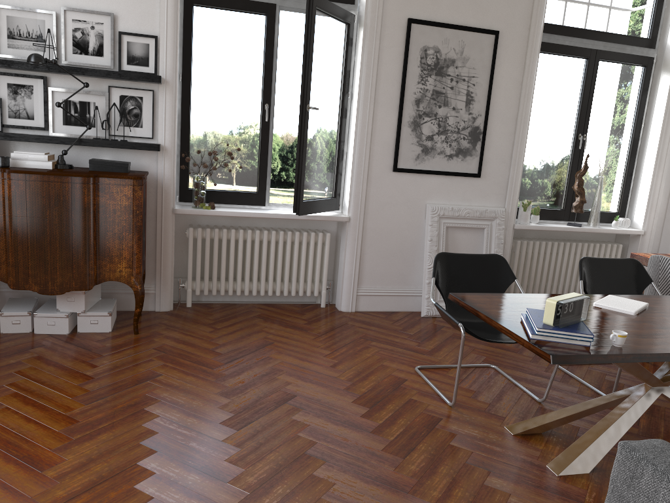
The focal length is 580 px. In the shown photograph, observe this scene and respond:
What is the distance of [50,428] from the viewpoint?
301 cm

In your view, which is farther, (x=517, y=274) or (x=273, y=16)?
(x=517, y=274)

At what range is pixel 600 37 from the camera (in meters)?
5.82

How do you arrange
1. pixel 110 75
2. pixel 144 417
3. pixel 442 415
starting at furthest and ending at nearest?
pixel 110 75 > pixel 442 415 > pixel 144 417

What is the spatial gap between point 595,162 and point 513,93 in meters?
1.40

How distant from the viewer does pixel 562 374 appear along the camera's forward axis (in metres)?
4.35

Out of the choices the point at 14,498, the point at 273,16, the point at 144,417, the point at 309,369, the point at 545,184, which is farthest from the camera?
the point at 545,184

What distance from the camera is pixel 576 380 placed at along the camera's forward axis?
4.24 m

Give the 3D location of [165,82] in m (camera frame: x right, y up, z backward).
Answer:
(-1.36, 1.46, -4.65)

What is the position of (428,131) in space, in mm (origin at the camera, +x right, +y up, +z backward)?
(859, 1209, -5309)

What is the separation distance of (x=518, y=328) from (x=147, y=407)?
6.85ft

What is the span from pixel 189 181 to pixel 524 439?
348 cm

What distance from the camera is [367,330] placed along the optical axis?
499 cm

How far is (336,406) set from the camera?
3517mm

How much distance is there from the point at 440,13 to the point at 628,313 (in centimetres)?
318

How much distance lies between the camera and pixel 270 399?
139 inches

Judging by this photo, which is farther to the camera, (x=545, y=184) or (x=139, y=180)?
(x=545, y=184)

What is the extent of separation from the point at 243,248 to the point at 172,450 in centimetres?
284

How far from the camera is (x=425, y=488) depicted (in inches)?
108

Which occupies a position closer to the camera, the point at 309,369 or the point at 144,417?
the point at 144,417

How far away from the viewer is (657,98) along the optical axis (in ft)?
19.7

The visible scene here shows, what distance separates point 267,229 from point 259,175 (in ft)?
1.77

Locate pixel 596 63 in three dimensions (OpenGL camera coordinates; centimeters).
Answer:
(265, 203, -587)
